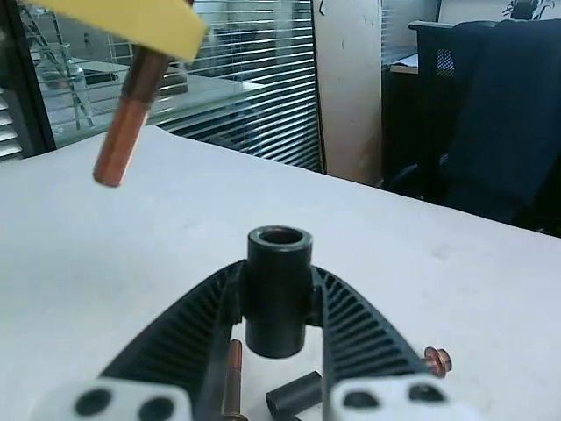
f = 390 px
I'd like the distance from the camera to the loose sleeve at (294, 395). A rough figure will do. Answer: Roughly 24 cm.
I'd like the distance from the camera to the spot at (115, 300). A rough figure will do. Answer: Roughly 35 cm.
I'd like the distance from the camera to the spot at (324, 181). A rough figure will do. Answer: Roughly 59 cm.
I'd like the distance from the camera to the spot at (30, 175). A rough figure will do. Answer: Roughly 61 cm.
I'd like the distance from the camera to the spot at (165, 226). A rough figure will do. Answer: Roughly 46 cm.
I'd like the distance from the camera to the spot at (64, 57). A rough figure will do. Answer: Roughly 79 cm.
